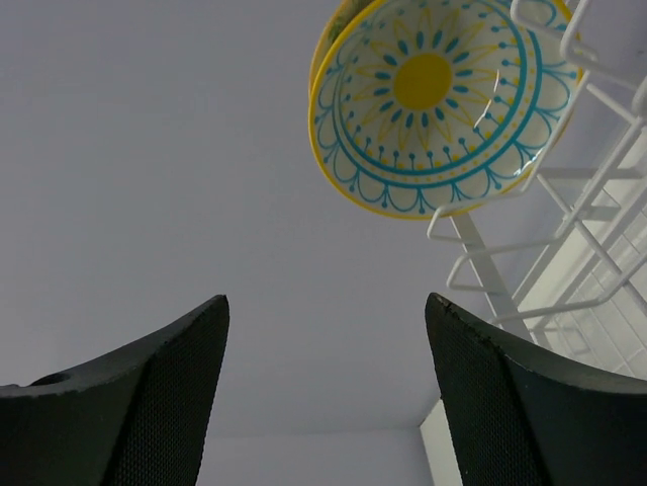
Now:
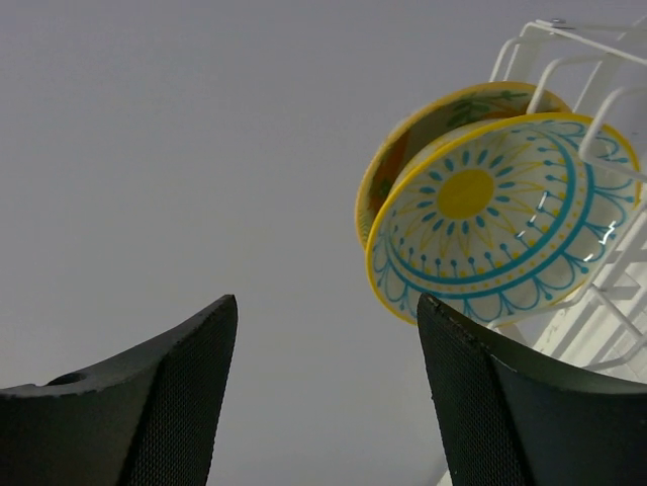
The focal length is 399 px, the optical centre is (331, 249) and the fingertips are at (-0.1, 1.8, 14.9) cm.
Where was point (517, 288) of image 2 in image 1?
[469, 179]
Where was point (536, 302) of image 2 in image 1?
[486, 191]
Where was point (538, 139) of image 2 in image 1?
[489, 15]
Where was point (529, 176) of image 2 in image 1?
[486, 63]
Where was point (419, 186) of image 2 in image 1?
[373, 71]
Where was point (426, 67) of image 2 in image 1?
out of view
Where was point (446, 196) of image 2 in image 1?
[403, 84]
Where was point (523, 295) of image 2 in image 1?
[474, 185]
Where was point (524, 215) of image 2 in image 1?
[481, 106]
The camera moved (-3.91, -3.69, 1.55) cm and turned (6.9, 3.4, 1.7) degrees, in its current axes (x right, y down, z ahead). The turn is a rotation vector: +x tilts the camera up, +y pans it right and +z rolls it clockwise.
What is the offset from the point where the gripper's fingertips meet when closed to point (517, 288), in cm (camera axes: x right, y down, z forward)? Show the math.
Match in image 1: (469, 179)
Lens distortion: small
With the camera's turn undone = (469, 179) rotated by (-6.9, -3.4, -1.7) degrees = (440, 225)
Parallax in x = 440 − 517 = -77 px
Pixels from centre = 440 − 331 = 109 px
Depth = (focal length × move right − pixels from centre × move ahead) / parallax = (399 × (-3.91) − 109 × 1.55) / (-77) = (-1560.09 − 168.95) / (-77) = -1729.04 / (-77) = 22.5 cm
Right of the camera = (x − centre x) × depth / focal length = (517 − 331) × 22.5 / 399 = 10.5 cm
Down from the camera = (y − centre y) × depth / focal length = (288 − 249) × 22.5 / 399 = 2.2 cm
From the fingertips = (right, down, depth) − fingertips = (10.5, 2.2, 22.5) − (-0.1, 1.8, 14.9) = (10.6, 0.4, 7.6) cm
Is that point where the fingertips would close? no
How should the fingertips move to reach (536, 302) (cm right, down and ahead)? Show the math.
Match in image 1: (486, 191)
Lens distortion: small
With the camera's turn undone = (486, 191) rotated by (-6.9, -3.4, -1.7) degrees = (457, 236)
Parallax in x = 457 − 536 = -79 px
Pixels from centre = 457 − 331 = 126 px
Depth = (focal length × move right − pixels from centre × move ahead) / parallax = (399 × (-3.91) − 126 × 1.55) / (-79) = (-1560.09 − 195.3) / (-79) = -1755.39 / (-79) = 22.2 cm
Right of the camera = (x − centre x) × depth / focal length = (536 − 331) × 22.2 / 399 = 11.4 cm
Down from the camera = (y − centre y) × depth / focal length = (302 − 249) × 22.2 / 399 = 2.9 cm
From the fingertips = (right, down, depth) − fingertips = (11.4, 2.9, 22.2) − (-0.1, 1.8, 14.9) = (11.5, 1.1, 7.3) cm
Is that point where the fingertips would close? no
